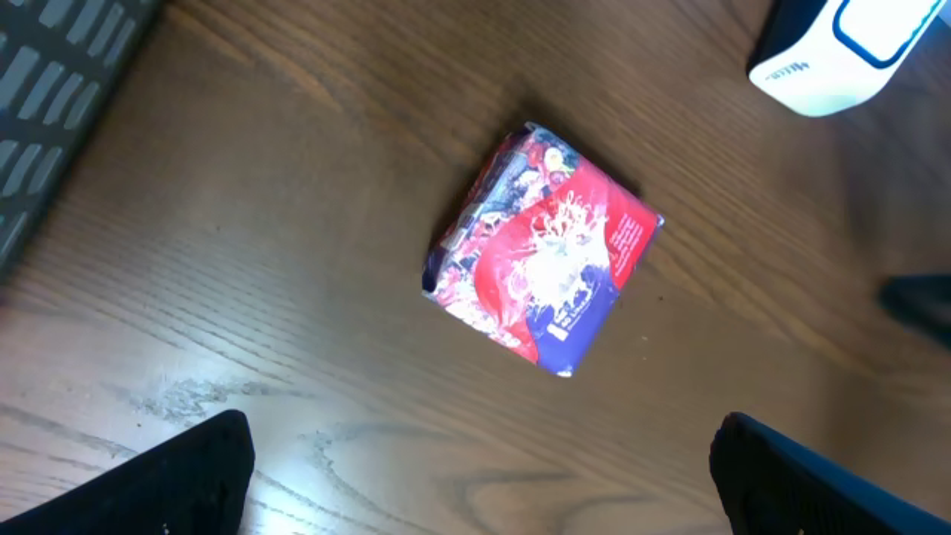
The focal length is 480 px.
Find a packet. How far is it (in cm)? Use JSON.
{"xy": [543, 244], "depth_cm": 30.0}
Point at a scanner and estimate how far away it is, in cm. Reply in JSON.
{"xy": [840, 54], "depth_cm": 35.9}
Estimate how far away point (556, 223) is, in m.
0.301
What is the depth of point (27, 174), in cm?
21.4
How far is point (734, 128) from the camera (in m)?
0.413
